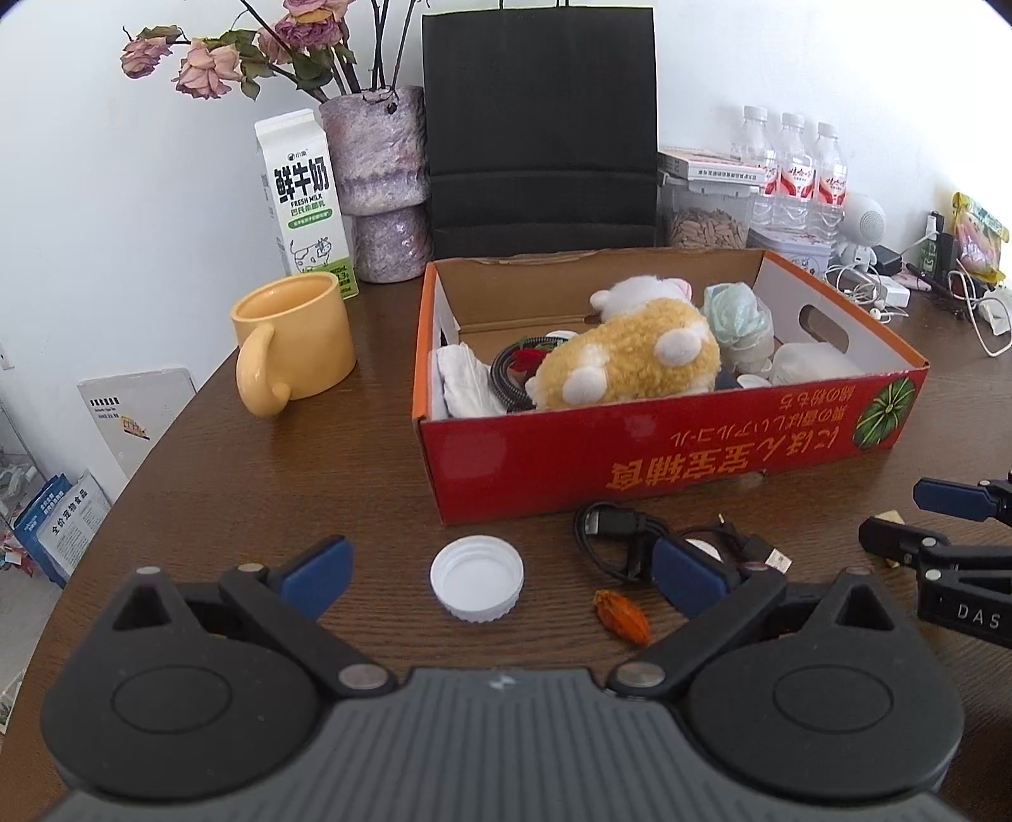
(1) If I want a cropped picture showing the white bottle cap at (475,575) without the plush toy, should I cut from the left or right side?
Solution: right
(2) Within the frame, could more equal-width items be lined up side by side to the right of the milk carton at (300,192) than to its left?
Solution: yes
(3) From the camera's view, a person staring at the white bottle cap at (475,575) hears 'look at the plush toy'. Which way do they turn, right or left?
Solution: right
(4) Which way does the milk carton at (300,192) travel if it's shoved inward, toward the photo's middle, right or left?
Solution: right
